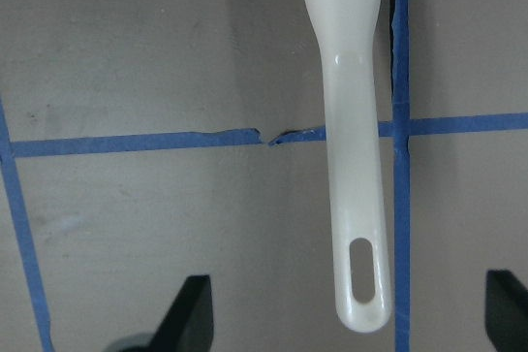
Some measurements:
gripper-frame offset to the brush handle at (x=351, y=129): right: 0 cm, up: 5 cm, forward: 4 cm
